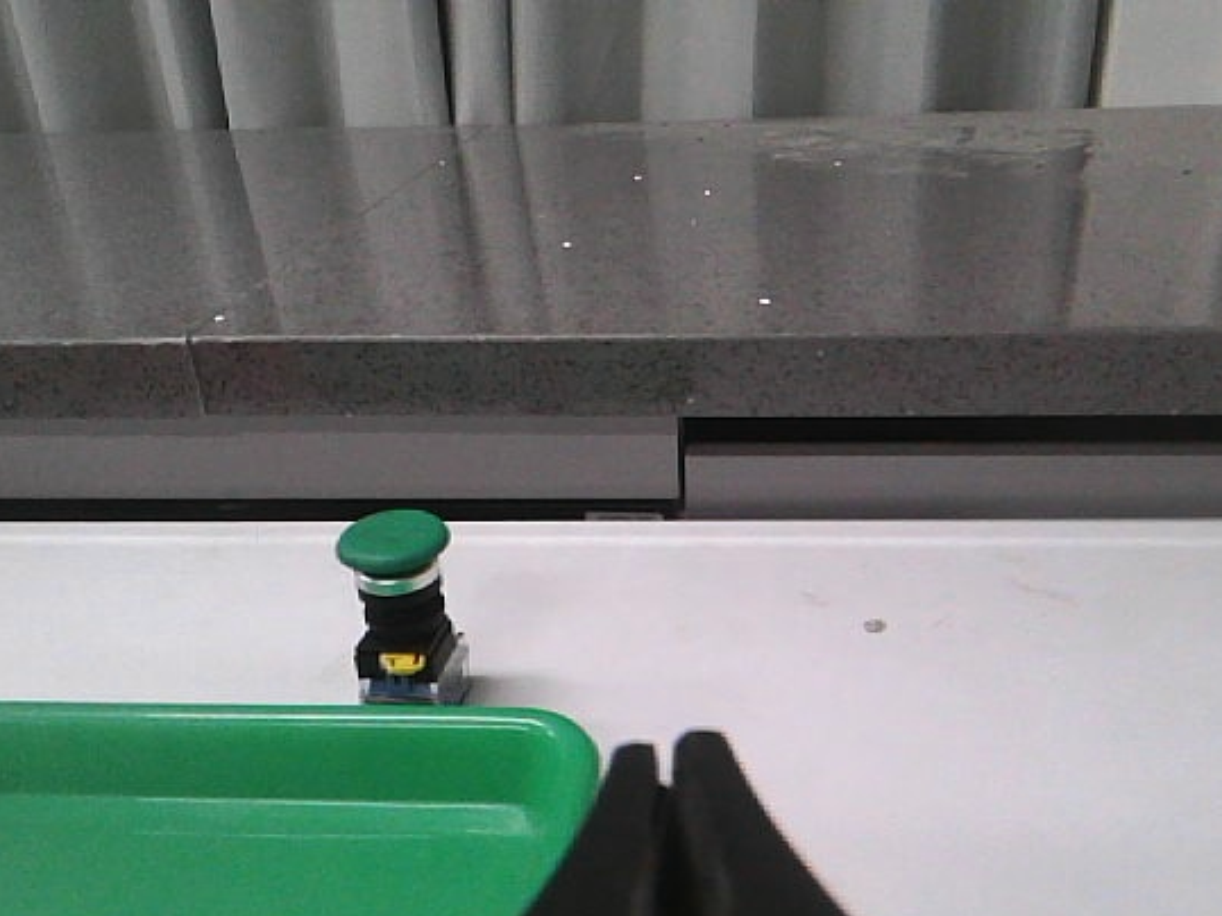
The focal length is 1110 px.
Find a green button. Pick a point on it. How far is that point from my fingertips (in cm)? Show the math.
Where the fingertips would meet: at (681, 822), depth ~ 11.7 cm
Green button: at (391, 543), depth ~ 38.5 cm
Forward = object depth - fingertip depth = 38.5 - 11.7 = 26.8 cm
Right of the fingertips ~ -9.9 cm
Down from the fingertips ~ -2.4 cm
Distance = sqrt(forward**2 + right**2 + down**2) = sqrt(26.8**2 + (-9.9)**2 + (-2.4)**2) = 28.7 cm
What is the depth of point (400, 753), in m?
0.38
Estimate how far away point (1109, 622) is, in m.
0.46
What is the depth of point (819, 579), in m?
0.49
